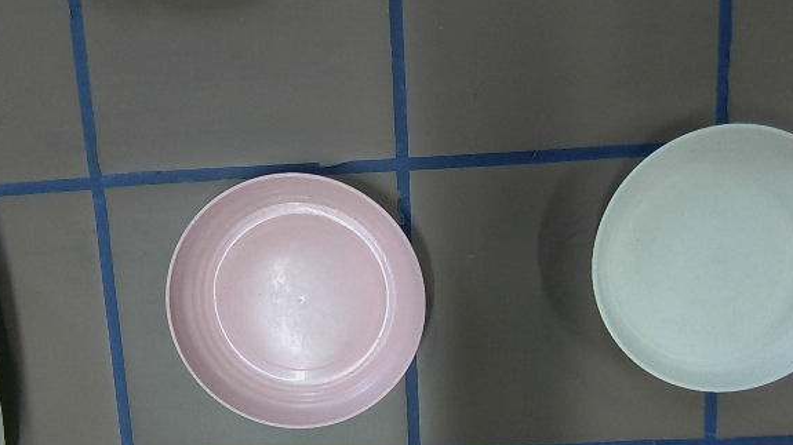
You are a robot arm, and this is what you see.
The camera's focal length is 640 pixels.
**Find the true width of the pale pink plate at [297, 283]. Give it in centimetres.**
roughly 20.4 cm

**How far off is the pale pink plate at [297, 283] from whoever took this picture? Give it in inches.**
Maybe 20.3 in.

